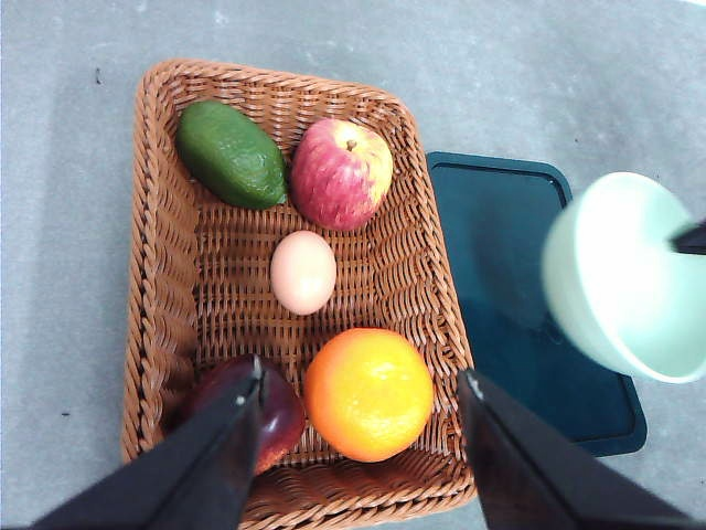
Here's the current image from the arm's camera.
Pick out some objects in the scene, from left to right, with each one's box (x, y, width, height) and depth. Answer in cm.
1. brown wicker basket: [121, 60, 353, 469]; 33.0 cm
2. green avocado: [176, 100, 111, 110]; 32.5 cm
3. egg: [270, 231, 66, 85]; 32.3 cm
4. red apple: [290, 118, 103, 112]; 32.7 cm
5. orange fruit: [304, 328, 130, 134]; 27.9 cm
6. dark teal tray: [427, 152, 219, 304]; 46.0 cm

